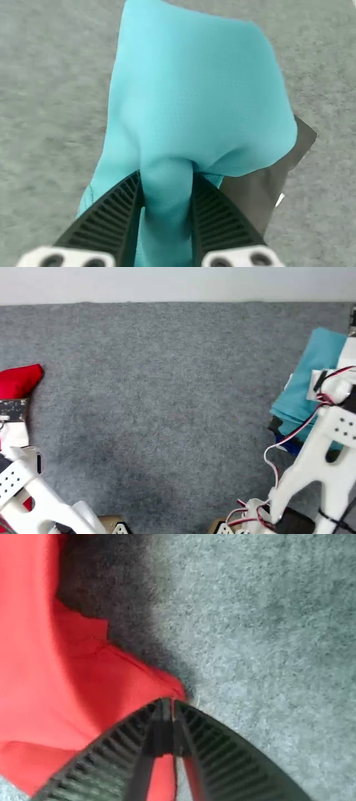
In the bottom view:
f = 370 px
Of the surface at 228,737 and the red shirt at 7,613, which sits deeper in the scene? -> The red shirt at 7,613.
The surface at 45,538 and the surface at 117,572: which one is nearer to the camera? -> The surface at 45,538.
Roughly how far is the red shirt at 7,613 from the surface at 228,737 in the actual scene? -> About 10.3 cm.
